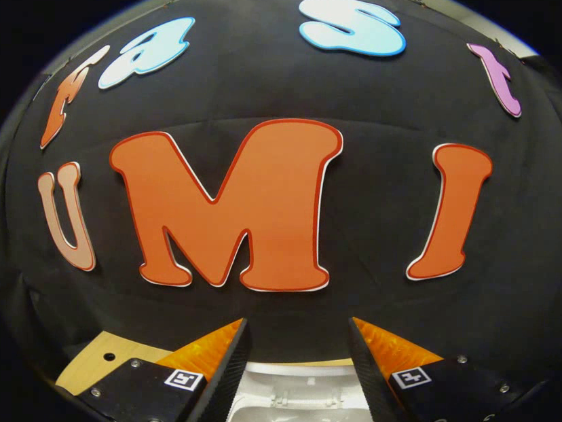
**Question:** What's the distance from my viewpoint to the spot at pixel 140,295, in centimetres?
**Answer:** Somewhere near 34cm.

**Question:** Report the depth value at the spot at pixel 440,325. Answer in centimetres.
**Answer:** Its depth is about 37cm.

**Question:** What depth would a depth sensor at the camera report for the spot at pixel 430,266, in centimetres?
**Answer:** 32cm from the camera.

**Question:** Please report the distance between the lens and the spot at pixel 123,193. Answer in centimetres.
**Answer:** I'd say 27cm.

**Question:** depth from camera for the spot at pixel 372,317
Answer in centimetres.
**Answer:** About 35cm.

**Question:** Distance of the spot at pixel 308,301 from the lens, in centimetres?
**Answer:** Estimated at 33cm.

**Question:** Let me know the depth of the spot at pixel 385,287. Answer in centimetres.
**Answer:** Estimated at 33cm.

